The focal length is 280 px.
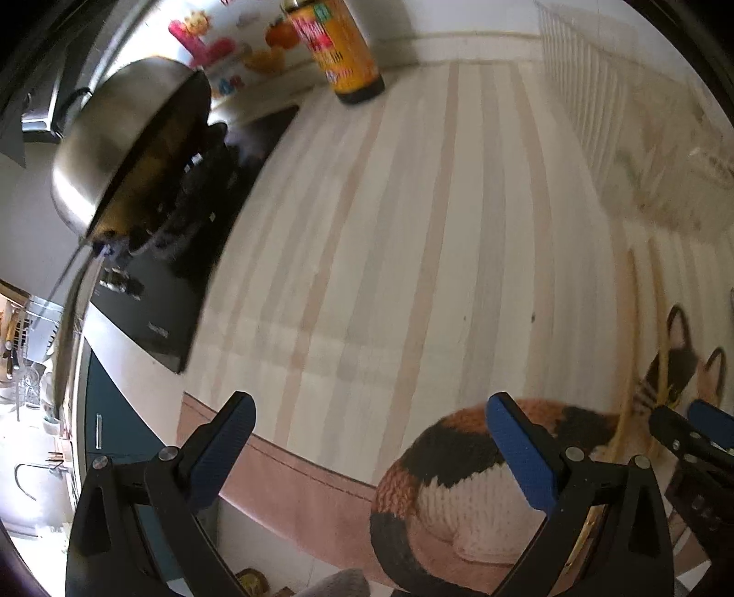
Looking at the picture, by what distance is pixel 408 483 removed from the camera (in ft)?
0.540

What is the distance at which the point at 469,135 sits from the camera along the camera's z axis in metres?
0.217

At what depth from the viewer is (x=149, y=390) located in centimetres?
27.5

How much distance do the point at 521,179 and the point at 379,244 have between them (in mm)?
134

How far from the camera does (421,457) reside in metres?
0.167

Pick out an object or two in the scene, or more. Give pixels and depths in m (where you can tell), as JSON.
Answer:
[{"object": "black cooktop", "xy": [193, 239], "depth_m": 0.311}, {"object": "steel pan", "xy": [129, 147]}, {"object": "white ribbed container", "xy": [592, 92]}, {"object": "orange-labelled bottle", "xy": [340, 51]}]

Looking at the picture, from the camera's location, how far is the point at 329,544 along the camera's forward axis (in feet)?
0.548

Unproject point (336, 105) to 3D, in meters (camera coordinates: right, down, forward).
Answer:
(-0.043, -0.274, 0.299)

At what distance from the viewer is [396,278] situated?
0.206 meters

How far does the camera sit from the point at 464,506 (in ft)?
0.481

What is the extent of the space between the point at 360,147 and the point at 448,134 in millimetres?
91

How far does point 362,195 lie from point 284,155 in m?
0.146

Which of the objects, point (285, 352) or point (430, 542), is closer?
point (430, 542)

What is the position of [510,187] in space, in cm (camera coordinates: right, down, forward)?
(11.4, -10.1, 19.1)

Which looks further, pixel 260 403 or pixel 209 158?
pixel 209 158

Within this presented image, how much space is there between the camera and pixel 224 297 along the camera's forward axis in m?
0.265

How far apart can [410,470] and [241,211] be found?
316 mm

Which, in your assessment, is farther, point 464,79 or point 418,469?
point 464,79
